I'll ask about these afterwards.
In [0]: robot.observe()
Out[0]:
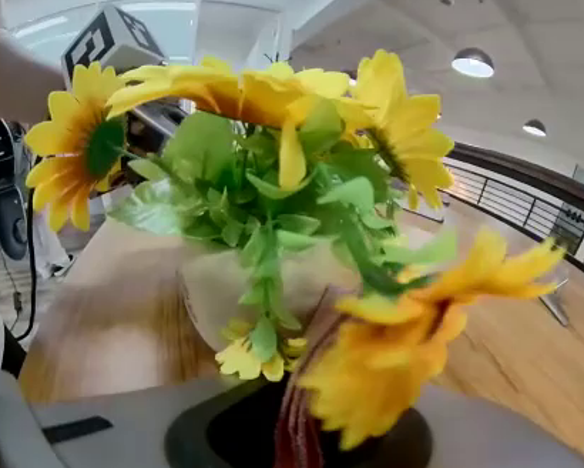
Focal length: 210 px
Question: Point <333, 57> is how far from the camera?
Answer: 389.0 centimetres

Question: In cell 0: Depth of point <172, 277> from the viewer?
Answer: 18.6 centimetres

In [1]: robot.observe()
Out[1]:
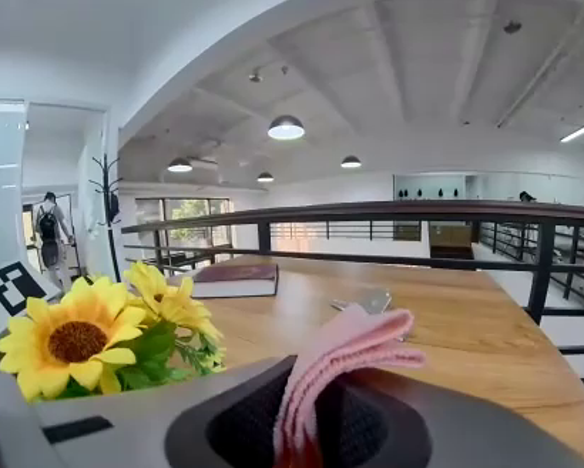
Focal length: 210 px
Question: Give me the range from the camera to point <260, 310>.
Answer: 42.9 centimetres

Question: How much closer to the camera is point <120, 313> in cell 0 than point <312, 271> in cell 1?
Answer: 55.5 centimetres

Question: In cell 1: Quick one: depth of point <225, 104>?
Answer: 369.9 centimetres

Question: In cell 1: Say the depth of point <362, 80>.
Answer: 340.4 centimetres

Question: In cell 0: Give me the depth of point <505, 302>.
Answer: 17.4 centimetres

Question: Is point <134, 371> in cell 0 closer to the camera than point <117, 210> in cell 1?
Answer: yes

